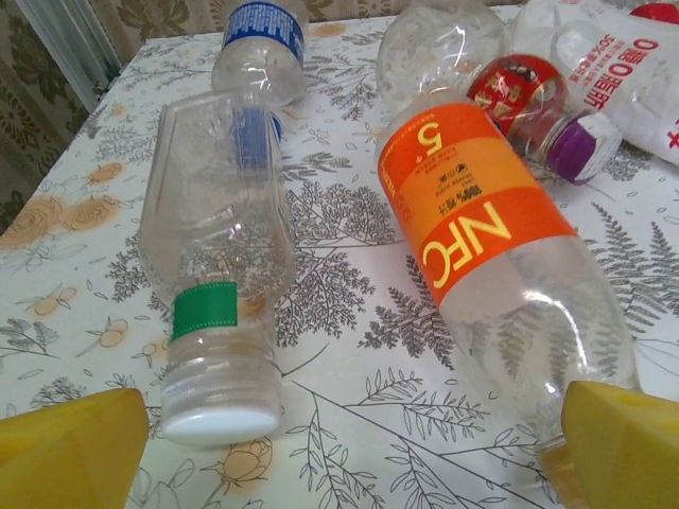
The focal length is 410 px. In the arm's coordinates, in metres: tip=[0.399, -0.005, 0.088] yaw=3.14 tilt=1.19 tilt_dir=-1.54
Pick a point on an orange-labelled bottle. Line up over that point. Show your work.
Orange-labelled bottle: pixel (477, 212)
Going straight down, the gripper lands at: (371, 484)
Gap right in the picture ≈ 0.045 m
Gap up in the picture ≈ 0.070 m
Picture right, in the arm's axes = (cos(yaw), sin(yaw)) = (cos(3.14), sin(3.14)) = (-1.000, 0.002)
Picture up, in the arm's axes = (-sin(yaw), cos(yaw)) = (-0.002, -1.000)
Move = gap right · picture right + gap up · picture up = 0.045 · (-1.000, 0.002) + 0.070 · (-0.002, -1.000) = (-0.045, -0.070) m
New position = tip + move = (0.399, -0.005) + (-0.045, -0.070) = (0.354, -0.075) m
Length of the move = √((-0.045)² + (-0.070)²) = 0.083 m
Already lined up (within 0.02 m)? 0.083 ≥ 0.02, so no
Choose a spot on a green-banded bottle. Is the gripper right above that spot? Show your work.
Green-banded bottle: pixel (218, 234)
Going straight down, the gripper lands at: (371, 484)
Gap right in the picture ≈ -0.054 m
Gap up in the picture ≈ 0.080 m
Picture right, in the arm's axes = (cos(yaw), sin(yaw)) = (cos(3.14), sin(3.14)) = (-1.000, 0.002)
Picture up, in the arm's axes = (-sin(yaw), cos(yaw)) = (-0.002, -1.000)
Move = gap right · picture right + gap up · picture up = -0.054 · (-1.000, 0.002) + 0.080 · (-0.002, -1.000) = (0.054, -0.080) m
New position = tip + move = (0.399, -0.005) + (0.054, -0.080) = (0.453, -0.085) m
Length of the move = √(0.054² + (-0.080)²) = 0.097 m
Lined up (within 0.02 m)? 0.097 ≥ 0.02, so no
